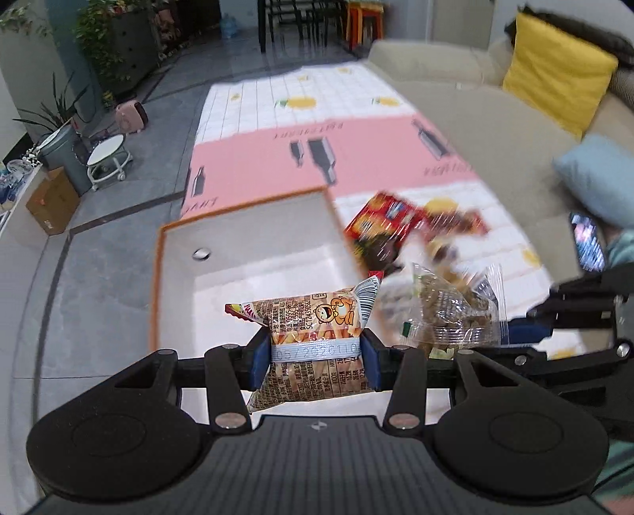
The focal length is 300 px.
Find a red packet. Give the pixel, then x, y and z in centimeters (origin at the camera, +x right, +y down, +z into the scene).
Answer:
(384, 218), at (10.0, -6.9, 43.7)

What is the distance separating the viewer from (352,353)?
134 millimetres

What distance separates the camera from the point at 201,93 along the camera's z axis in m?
1.93

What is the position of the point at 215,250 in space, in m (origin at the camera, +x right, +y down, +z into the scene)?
(-0.141, -0.020, 0.390)

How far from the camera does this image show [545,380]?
11.1 centimetres

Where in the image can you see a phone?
[588,247]

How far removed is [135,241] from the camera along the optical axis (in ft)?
3.41

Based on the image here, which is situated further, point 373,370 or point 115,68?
point 115,68

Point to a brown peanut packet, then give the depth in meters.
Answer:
(312, 340), 0.136 meters

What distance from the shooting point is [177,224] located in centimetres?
33.4

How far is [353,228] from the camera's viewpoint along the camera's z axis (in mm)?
437

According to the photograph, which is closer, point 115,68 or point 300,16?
point 115,68

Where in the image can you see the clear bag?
(452, 312)

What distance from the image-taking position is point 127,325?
829 mm

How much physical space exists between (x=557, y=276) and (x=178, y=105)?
94.13 inches

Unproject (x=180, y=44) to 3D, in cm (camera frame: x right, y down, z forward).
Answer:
(-227.5, -363.9, 348.0)

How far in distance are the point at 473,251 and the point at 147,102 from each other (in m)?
2.77

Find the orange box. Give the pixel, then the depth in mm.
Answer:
(190, 229), 347 mm

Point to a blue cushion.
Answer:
(594, 174)

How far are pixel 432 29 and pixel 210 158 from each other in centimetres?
256.1

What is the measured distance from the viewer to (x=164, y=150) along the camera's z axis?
4.709ft

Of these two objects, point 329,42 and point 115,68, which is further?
point 329,42

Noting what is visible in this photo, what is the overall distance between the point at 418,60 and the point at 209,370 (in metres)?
1.25
